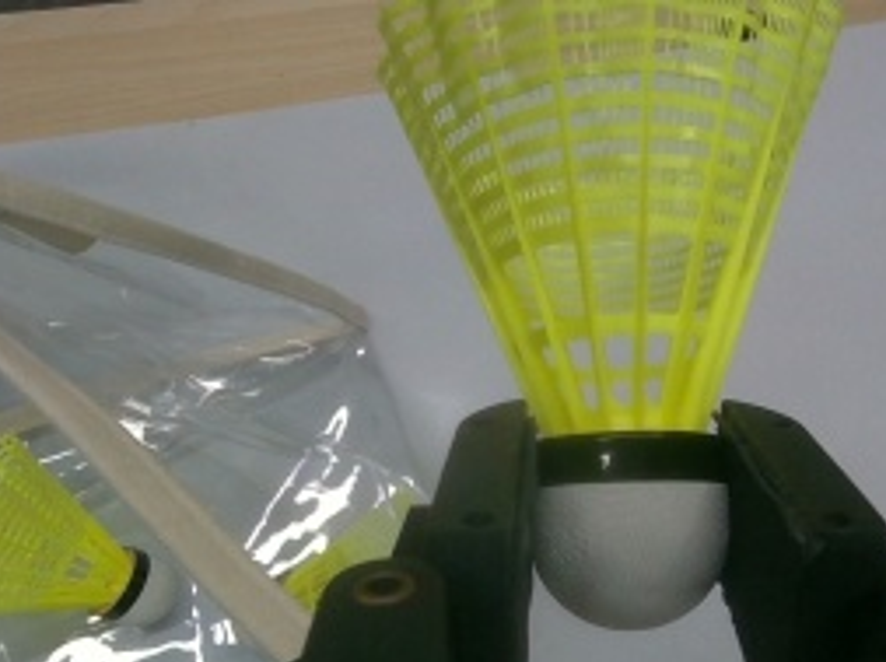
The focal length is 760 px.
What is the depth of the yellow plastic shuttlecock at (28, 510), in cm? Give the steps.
True size ≈ 5.5 cm
Endpoints: (28, 450), (28, 611)
Size in pixels = 611 - 450 = 161 px
Depth = focal length × true size / size in pixels = 760 × 5.5 / 161 = 26.0 cm
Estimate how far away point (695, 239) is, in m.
0.092
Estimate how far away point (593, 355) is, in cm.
9.5
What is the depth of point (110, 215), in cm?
21.1
